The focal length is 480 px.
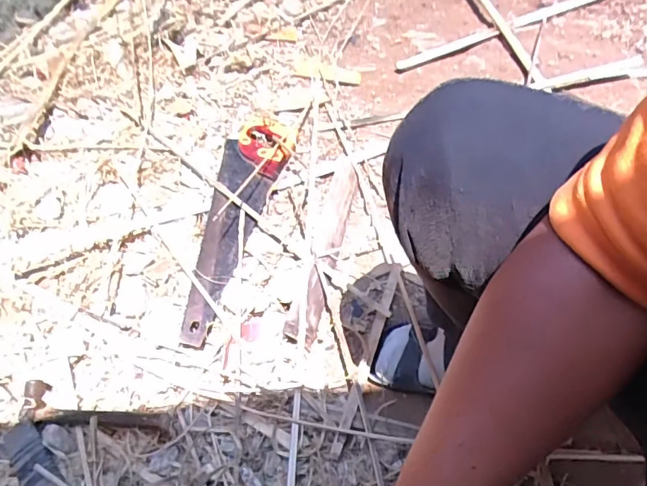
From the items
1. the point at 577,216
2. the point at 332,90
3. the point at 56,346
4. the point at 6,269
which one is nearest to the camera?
the point at 577,216

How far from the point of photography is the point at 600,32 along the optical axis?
1143 mm

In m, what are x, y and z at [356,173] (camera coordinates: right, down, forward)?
(0.063, -0.133, 0.918)

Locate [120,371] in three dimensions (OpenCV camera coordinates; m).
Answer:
(-0.300, 0.190, 0.712)

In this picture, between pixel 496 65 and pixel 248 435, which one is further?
pixel 496 65

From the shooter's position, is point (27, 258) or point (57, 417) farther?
point (27, 258)

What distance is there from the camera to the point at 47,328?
763 mm

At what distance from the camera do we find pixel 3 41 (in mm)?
1310

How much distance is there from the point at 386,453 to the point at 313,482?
0.331ft

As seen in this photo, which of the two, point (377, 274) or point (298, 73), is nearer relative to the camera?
point (377, 274)

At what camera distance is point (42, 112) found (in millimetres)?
1061

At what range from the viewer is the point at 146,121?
1.022m

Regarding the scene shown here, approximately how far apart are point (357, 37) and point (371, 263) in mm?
712

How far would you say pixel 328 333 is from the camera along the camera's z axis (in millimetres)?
725

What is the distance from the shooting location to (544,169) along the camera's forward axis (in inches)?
14.22

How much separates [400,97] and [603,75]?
0.433 m

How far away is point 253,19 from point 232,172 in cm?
60.7

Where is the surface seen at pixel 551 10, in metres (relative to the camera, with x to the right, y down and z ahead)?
(0.578, -0.588, 1.220)

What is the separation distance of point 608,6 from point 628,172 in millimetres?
1237

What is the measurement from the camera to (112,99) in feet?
3.553

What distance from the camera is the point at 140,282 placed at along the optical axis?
0.794m

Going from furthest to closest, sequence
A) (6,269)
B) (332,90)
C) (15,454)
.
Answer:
(332,90), (6,269), (15,454)

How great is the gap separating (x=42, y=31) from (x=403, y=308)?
1312 millimetres
